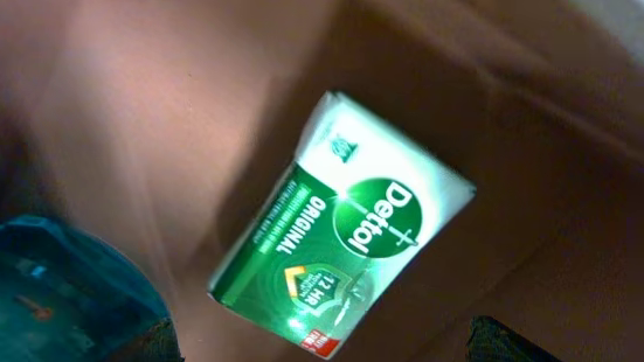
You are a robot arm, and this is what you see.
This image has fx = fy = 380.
**What is the up/down distance the TCP must travel in the tool frame to align with the green Dettol soap at x=367, y=197?
(A) 22 mm up (B) 22 mm down**
(A) 22 mm up

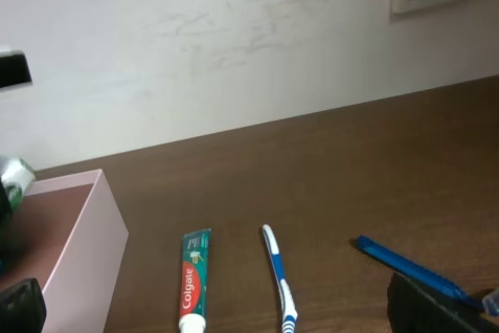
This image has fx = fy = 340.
**What is the up/down distance the TCP must travel in the tool frame to align with the blue-white toothbrush at x=289, y=312?
(A) 136 mm down (B) 136 mm up**
(A) 136 mm down

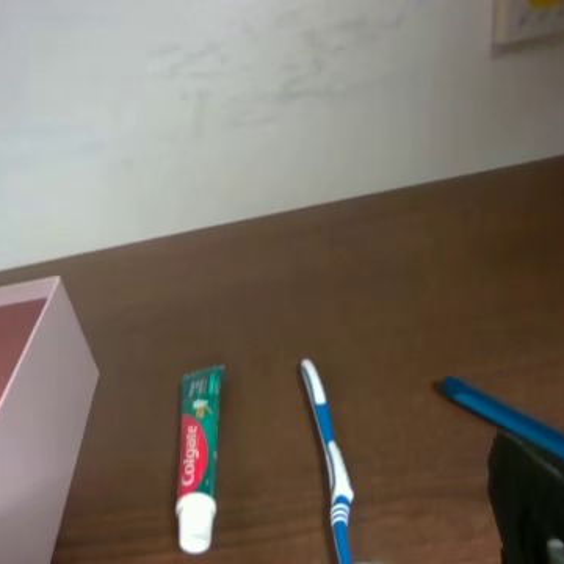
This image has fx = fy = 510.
**What is the up/down distance the TCP must travel in the tool frame to align with the blue-white toothbrush at x=340, y=488?
(A) 136 mm up (B) 136 mm down**
(B) 136 mm down

